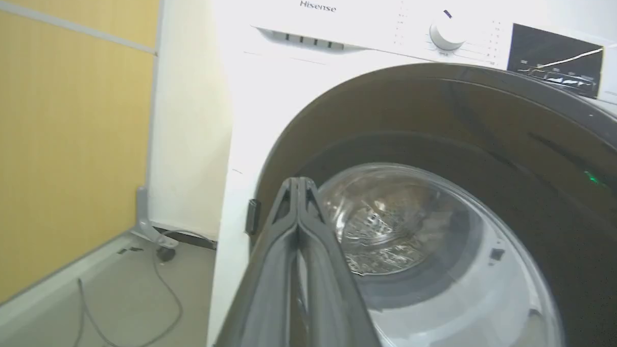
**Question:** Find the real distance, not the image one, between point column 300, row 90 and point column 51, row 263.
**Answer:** 90.1 cm

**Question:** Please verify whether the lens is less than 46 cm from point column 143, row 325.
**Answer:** No

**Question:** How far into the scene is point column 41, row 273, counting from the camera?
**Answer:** 67.1 cm

